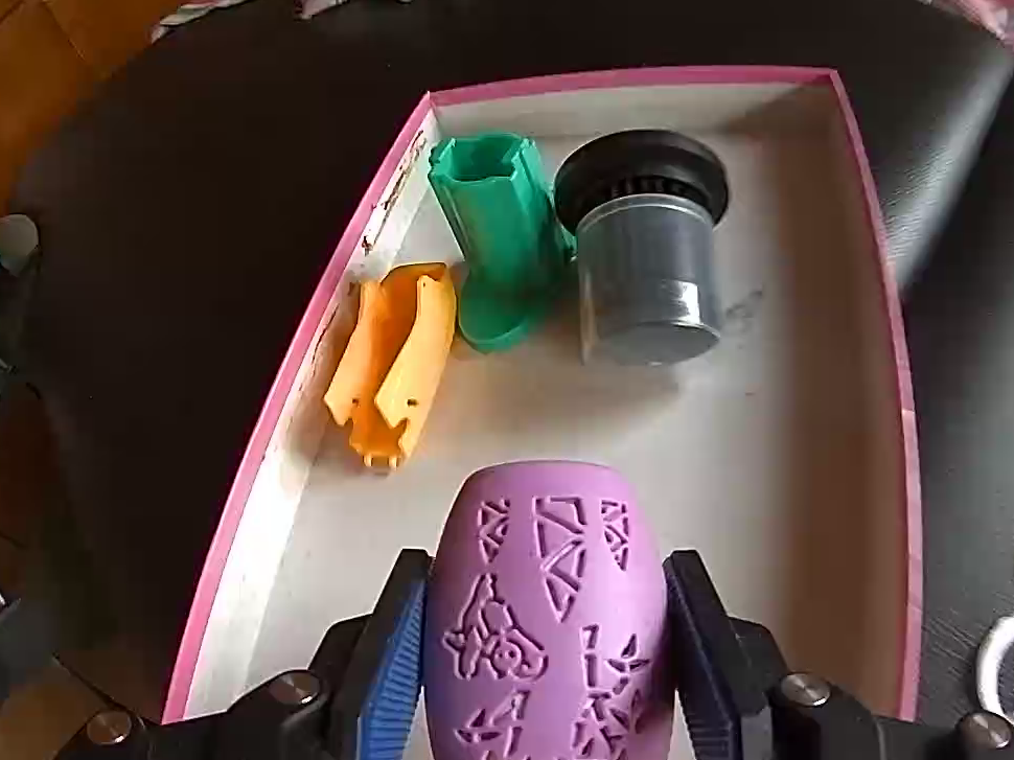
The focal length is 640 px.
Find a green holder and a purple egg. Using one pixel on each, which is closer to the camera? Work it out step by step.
Green holder: pixel (488, 180), depth ~ 18.9 cm
Purple egg: pixel (547, 680), depth ~ 9.3 cm
Depths: 9.3 < 18.9
Closer: purple egg
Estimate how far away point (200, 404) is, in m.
0.257
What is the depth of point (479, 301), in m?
0.228
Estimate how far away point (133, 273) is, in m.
0.331
